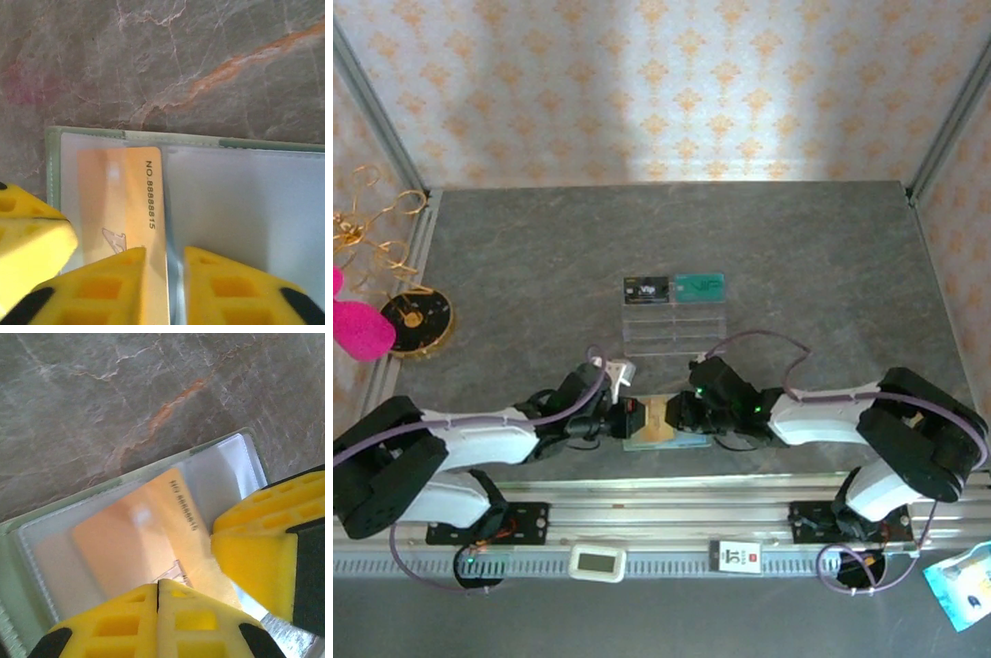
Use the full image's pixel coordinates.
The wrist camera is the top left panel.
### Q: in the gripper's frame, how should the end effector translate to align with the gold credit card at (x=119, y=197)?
Left 2.0 centimetres, then up 1.0 centimetres

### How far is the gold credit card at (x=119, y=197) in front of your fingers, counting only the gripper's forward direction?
2.5 centimetres

